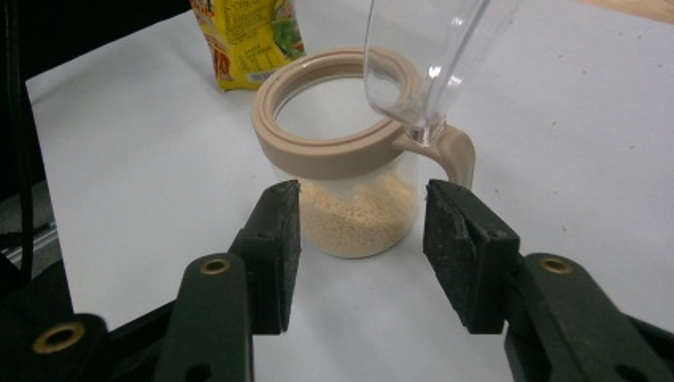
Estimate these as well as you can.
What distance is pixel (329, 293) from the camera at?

0.197 m.

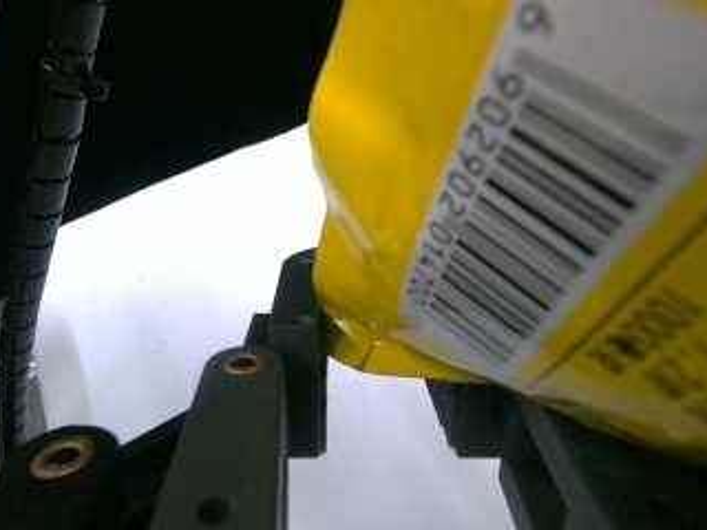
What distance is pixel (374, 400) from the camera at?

0.217 m.

